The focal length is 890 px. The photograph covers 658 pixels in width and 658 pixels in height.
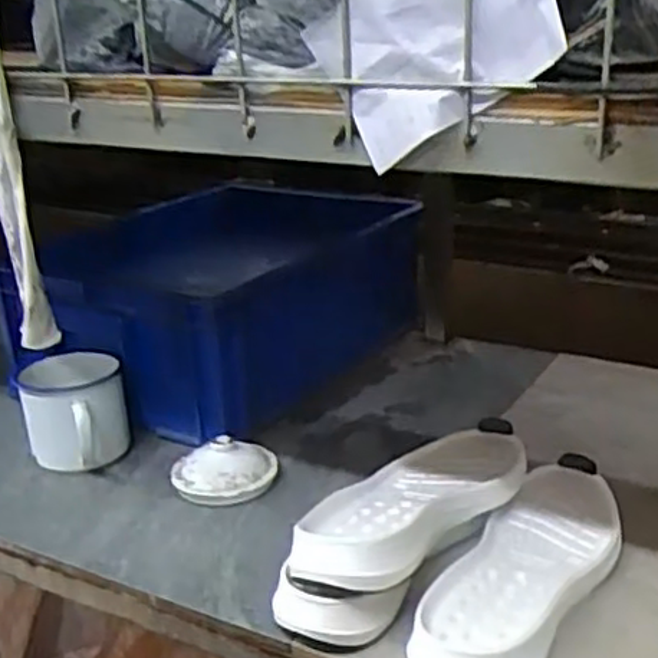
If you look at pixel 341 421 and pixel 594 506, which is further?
pixel 341 421

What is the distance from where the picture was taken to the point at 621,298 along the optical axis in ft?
5.95

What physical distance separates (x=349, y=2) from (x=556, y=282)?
1.51 meters

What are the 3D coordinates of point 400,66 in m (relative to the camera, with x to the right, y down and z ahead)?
(0.036, -0.132, 0.456)

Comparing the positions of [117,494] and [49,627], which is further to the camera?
[49,627]

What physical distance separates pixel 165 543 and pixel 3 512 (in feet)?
0.62

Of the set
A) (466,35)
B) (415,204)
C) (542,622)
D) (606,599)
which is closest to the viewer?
(466,35)

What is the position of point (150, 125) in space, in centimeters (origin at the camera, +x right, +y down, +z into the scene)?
(-11.0, -12.5, 56.4)

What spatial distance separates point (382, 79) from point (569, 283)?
152.1 cm

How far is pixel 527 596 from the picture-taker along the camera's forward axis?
2.103 ft

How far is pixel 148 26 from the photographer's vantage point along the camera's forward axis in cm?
55.0

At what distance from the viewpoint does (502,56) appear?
0.43 meters

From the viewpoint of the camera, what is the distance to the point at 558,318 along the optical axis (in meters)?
1.86

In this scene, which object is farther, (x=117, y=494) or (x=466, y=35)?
(x=117, y=494)

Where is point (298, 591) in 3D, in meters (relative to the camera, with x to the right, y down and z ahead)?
(-0.022, 0.189, 0.636)

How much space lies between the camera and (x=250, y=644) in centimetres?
67.8

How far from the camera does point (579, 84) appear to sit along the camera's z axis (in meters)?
0.41

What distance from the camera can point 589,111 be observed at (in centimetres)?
41.3

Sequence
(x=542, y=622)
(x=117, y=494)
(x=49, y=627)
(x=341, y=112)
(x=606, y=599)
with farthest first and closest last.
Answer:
(x=49, y=627) > (x=117, y=494) > (x=606, y=599) > (x=542, y=622) > (x=341, y=112)

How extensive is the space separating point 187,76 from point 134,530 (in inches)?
17.47

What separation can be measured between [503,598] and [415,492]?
0.14 meters

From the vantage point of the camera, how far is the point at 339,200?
1.32 metres

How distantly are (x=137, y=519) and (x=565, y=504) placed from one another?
0.39 metres
